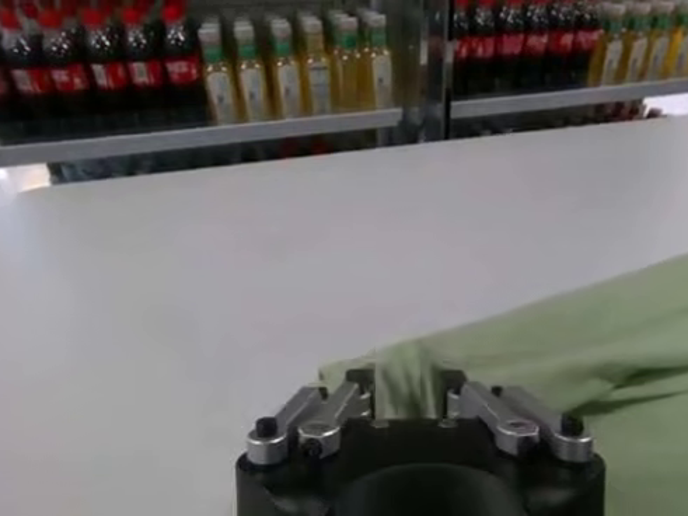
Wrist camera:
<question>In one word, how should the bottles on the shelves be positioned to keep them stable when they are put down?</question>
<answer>Upright</answer>
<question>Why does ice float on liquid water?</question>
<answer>Ice floats because it is less dense than liquid water.</answer>
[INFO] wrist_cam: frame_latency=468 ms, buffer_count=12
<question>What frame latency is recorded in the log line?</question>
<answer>468 ms</answer>
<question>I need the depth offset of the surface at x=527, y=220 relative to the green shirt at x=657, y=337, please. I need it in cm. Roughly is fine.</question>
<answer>17</answer>
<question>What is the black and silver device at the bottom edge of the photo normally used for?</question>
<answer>It is normally used for grasping and moving objects.</answer>
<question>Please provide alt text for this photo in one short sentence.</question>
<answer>A robotic gripper holds green fabric over a white surface, with shelves of bottled drinks behind.</answer>
